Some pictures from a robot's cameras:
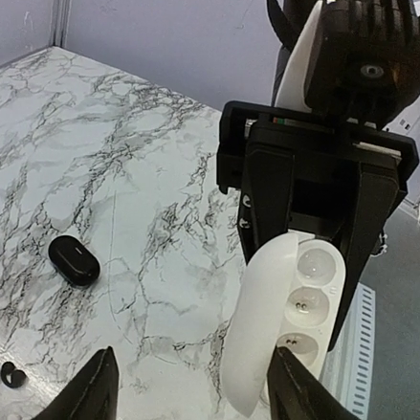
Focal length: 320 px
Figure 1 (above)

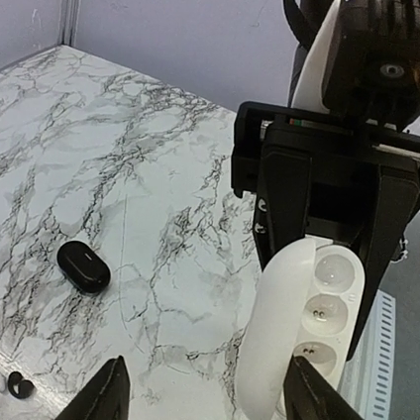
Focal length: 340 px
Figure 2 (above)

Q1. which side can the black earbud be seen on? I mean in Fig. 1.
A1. Left.

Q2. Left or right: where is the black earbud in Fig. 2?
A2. Left.

